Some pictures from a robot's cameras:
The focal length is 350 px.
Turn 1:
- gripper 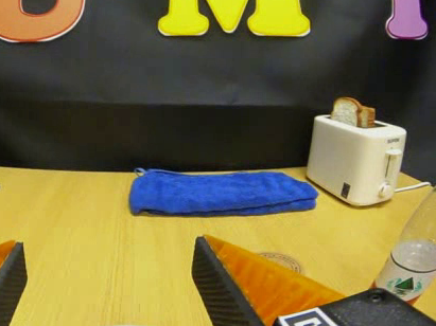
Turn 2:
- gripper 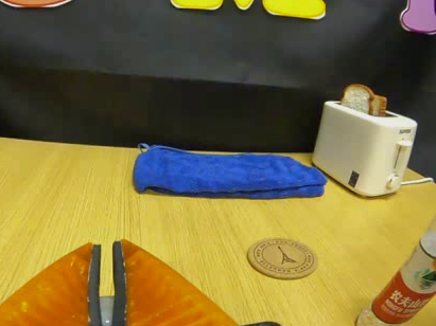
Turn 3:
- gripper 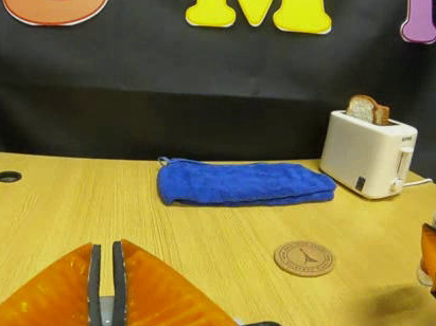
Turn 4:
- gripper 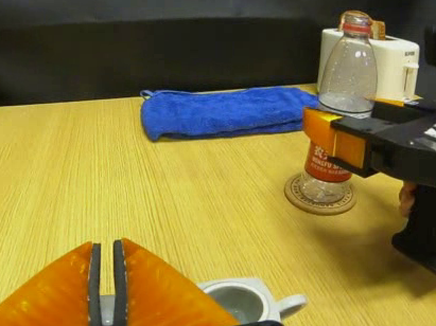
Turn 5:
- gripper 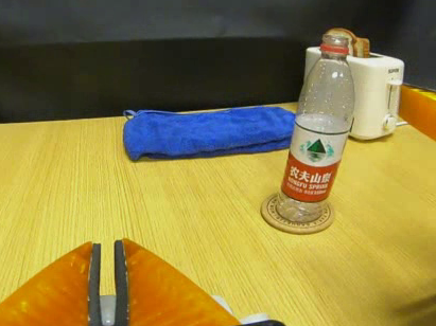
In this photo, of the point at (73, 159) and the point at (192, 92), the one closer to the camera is the point at (73, 159).
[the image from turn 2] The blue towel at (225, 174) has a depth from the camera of 0.581 m.
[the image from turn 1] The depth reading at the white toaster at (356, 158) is 0.605 m.
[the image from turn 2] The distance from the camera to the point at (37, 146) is 0.636 m.
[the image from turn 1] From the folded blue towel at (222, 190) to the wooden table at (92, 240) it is 0.254 m.
